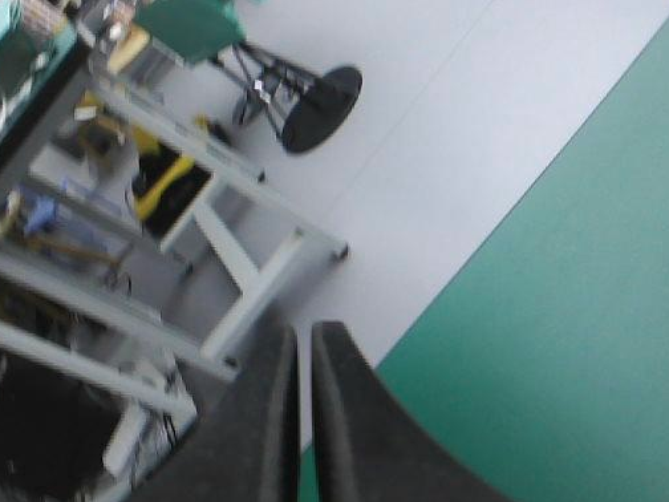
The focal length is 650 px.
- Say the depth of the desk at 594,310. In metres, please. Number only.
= 0.45
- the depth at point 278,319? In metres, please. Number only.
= 2.17
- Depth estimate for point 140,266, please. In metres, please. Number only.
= 3.20
